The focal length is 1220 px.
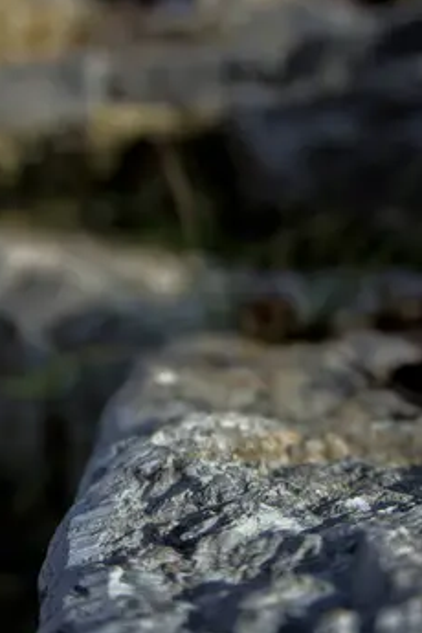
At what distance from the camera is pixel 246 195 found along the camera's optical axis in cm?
314

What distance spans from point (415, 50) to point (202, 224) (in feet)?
4.71

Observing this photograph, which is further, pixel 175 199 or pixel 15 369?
pixel 175 199

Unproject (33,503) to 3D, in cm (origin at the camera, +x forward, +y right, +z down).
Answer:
(188, -27, 28)

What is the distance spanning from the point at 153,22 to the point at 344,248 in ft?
10.6

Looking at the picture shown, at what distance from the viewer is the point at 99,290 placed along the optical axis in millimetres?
2178

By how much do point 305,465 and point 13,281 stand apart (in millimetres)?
1491

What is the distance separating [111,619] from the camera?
0.54 metres

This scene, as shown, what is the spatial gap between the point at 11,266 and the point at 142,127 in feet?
4.64

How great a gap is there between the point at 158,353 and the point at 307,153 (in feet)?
5.74

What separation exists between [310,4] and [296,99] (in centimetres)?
282

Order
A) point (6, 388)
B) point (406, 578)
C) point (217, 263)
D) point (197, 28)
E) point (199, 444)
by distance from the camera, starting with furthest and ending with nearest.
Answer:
point (197, 28) → point (217, 263) → point (6, 388) → point (199, 444) → point (406, 578)

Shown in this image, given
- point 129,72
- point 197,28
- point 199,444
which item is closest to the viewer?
point 199,444

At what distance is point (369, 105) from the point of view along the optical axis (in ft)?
9.93

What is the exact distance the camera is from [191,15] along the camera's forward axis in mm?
5611

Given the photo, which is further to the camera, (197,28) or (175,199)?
(197,28)

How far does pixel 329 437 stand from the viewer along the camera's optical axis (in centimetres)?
93

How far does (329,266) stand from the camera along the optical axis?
2680mm

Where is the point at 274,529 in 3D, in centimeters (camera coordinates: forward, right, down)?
(62, 3, 11)

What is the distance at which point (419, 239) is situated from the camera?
2.68 meters

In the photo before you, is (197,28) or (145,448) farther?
(197,28)

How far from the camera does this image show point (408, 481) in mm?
733

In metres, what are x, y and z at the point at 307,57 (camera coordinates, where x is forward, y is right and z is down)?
(4.23, 0.34, -0.90)
